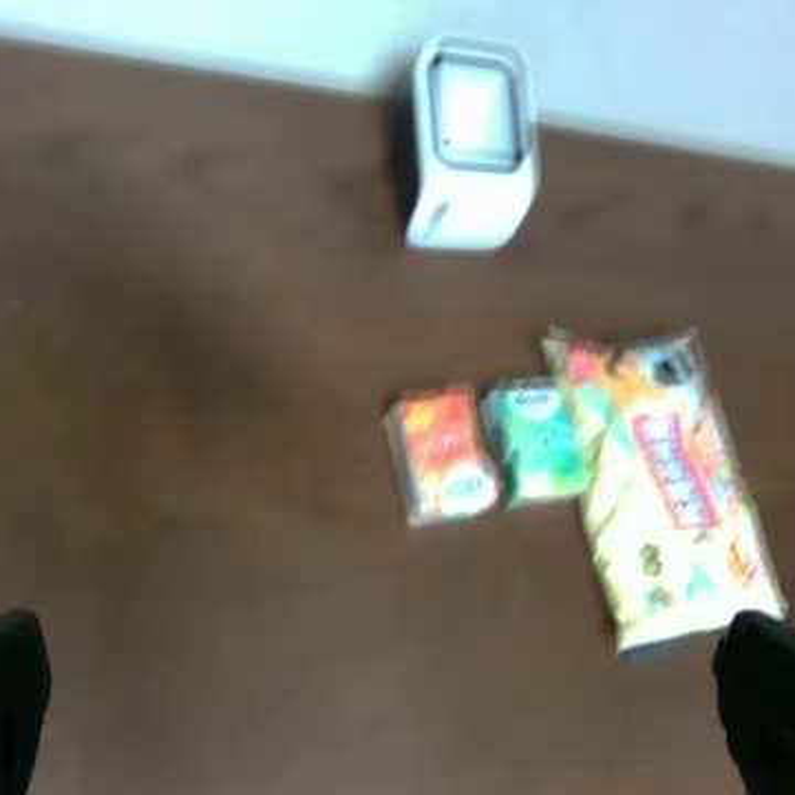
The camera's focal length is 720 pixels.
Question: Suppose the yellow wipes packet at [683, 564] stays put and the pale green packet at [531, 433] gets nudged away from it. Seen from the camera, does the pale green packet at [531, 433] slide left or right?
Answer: left

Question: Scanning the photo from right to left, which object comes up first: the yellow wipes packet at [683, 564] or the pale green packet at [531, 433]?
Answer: the yellow wipes packet

